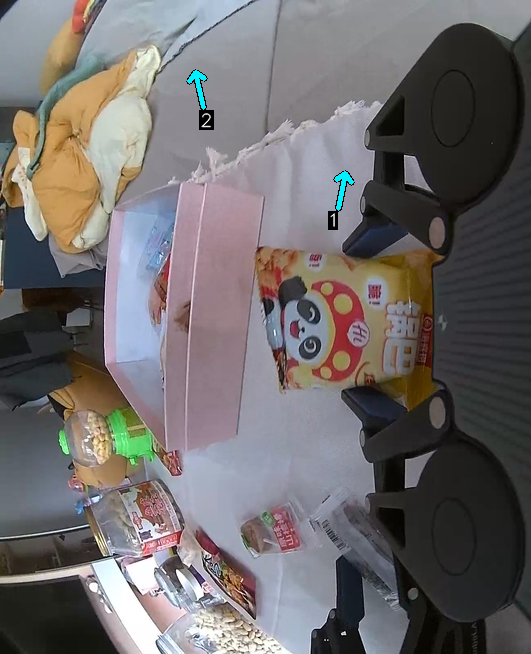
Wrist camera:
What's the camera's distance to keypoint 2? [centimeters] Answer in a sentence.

That's 44.6 centimetres.

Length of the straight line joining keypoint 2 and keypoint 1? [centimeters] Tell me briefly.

About 54.3 centimetres.

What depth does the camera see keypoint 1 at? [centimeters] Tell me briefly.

Depth: 16.3 centimetres.

